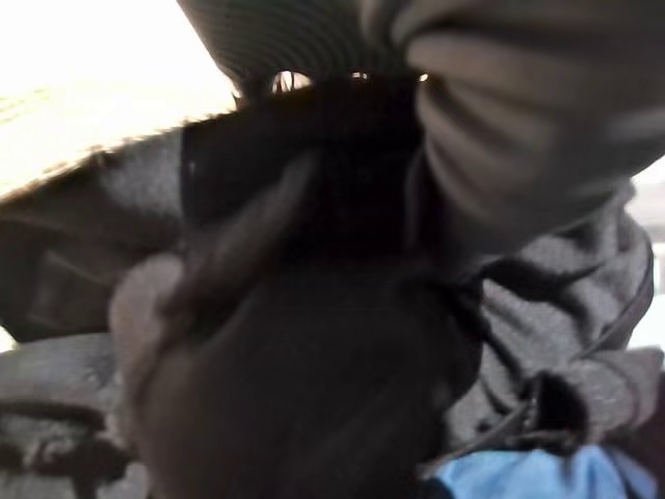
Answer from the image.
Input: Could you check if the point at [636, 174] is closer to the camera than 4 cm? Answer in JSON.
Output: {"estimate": false}
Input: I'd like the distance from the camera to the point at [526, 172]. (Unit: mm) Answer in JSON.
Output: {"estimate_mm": 66}
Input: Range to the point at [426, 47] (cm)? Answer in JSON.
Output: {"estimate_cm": 5.7}
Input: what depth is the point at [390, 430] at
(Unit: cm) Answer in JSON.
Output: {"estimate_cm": 8.8}
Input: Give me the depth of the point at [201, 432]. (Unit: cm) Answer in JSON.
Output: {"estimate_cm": 8.2}
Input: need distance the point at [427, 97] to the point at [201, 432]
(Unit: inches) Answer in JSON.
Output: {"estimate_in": 3.7}
